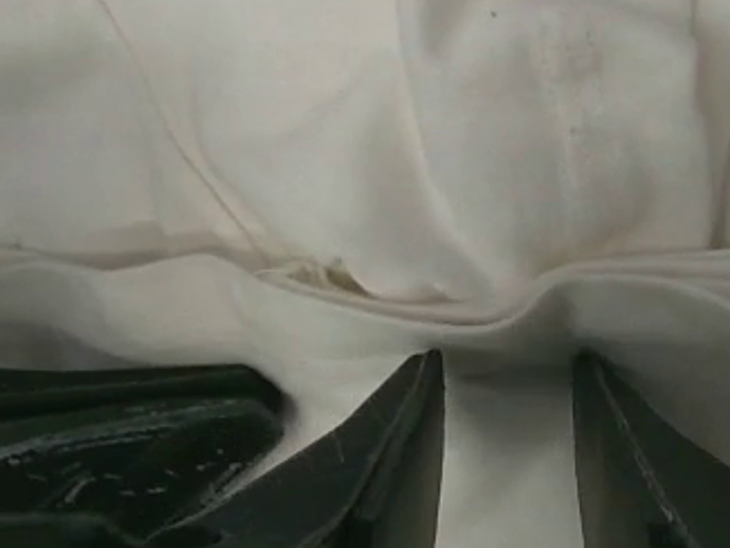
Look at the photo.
### How far back from the lens is pixel (677, 122)? Roughly is fine.
12 cm

### How far back from the lens is pixel (571, 61)? Roughly is fine.
12 cm

### How far back from the lens is pixel (302, 41)? Roughly is fine.
16 cm

### How far back from the lens is pixel (463, 111)? Roughly is fine.
14 cm

### How far back from the lens is pixel (263, 486)? Roughly is fine.
9 cm

